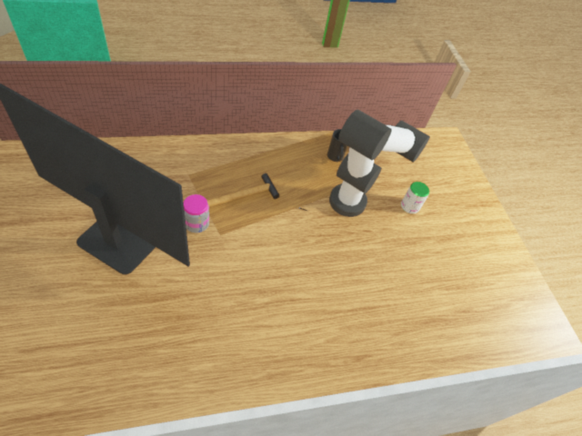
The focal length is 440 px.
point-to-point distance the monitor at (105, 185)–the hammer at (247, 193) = 0.5 m
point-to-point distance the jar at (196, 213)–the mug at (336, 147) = 0.6 m
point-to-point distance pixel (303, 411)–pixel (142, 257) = 0.7 m
